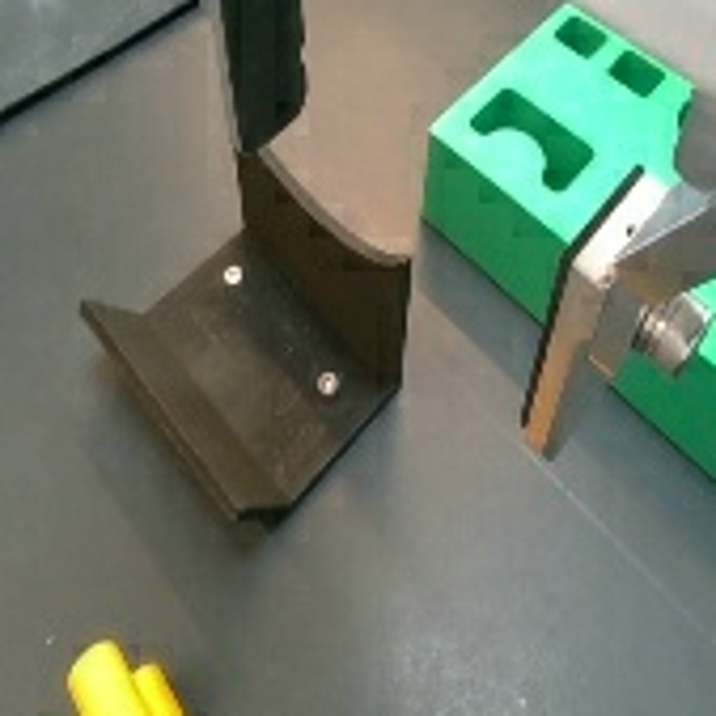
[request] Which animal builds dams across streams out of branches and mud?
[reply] a beaver
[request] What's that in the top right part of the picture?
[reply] a green block with cut-out holes
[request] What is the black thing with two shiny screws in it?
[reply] It looks like a black holder or bracket with a raised back and a lip at the front, screwed to the surface.
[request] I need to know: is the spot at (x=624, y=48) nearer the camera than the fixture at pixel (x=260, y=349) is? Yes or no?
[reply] No.
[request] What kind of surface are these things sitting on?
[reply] They are on a smooth, dark grey surface, like a workbench or tabletop.
